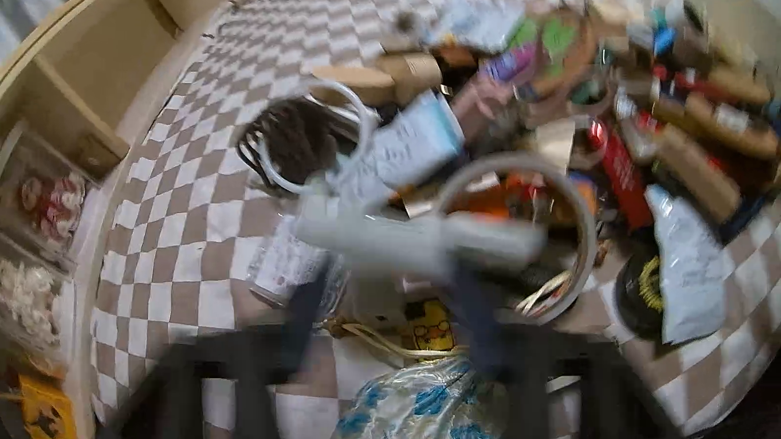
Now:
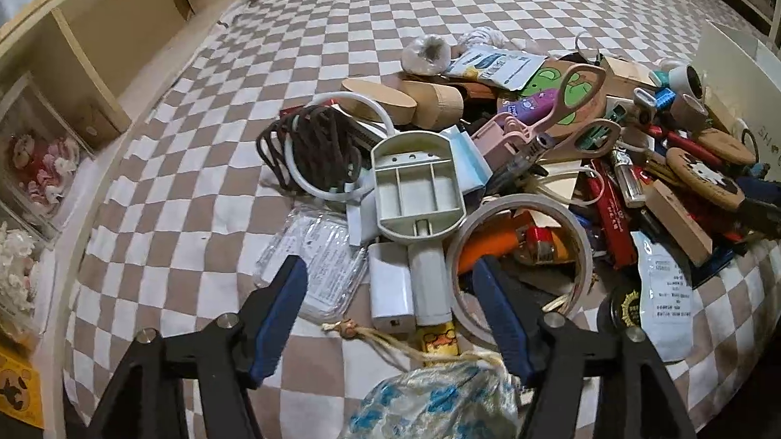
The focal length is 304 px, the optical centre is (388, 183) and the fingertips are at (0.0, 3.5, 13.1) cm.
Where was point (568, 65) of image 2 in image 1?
[549, 13]
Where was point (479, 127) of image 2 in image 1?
[457, 93]
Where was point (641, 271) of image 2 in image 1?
[658, 235]
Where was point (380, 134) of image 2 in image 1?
[354, 118]
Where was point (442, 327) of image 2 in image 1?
[433, 318]
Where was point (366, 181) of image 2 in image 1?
[345, 169]
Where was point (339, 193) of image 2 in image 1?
[317, 185]
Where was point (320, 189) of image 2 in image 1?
[297, 183]
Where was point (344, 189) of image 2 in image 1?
[324, 180]
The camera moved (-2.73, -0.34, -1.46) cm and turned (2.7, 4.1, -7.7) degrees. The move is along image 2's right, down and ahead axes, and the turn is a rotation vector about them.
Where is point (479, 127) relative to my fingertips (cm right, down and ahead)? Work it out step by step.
Match in image 1: (457, 93)
Lens distortion: small
Corrected for the turn = (457, 93) rotated by (-2.7, -4.1, 7.7) degrees = (444, 118)
Shift in x = 444 − 479 = -35 px
Pixels from centre = 444 − 388 = 56 px
Depth = (focal length × move right − pixels from centre × move ahead) / shift = (304 × (-2.73) − 56 × (-1.46)) / (-35) = (-829.92 − (-81.76)) / (-35) = -748.16 / (-35) = 21.4 cm
Right of the camera ≈ 6.7 cm
Down from the camera ≈ -4.1 cm
Offset = (right, down, depth) − fingertips = (6.7, -4.1, 21.4) − (0.0, 3.5, 13.1) = (6.7, -7.6, 8.3) cm
Would the fingertips close on that exact spot? no
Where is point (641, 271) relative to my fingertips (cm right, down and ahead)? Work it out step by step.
Match in image 1: (658, 235)
Lens distortion: too large to triangulate
Estimated depth ≈ 13.9 cm
Right of the camera ≈ 16.4 cm
Down from the camera ≈ 5.7 cm
Offset = (right, down, depth) − fingertips = (16.4, 5.7, 13.9) − (0.0, 3.5, 13.1) = (16.4, 2.2, 0.8) cm
Would the fingertips close on that exact spot? no
